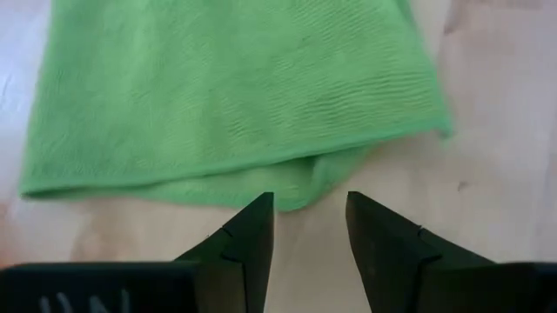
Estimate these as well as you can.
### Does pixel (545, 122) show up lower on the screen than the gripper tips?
No

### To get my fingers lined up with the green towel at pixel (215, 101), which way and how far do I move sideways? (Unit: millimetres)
Left by 41 millimeters

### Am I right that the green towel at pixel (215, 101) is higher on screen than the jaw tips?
Yes

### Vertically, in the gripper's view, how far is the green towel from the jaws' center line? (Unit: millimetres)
Up by 36 millimeters

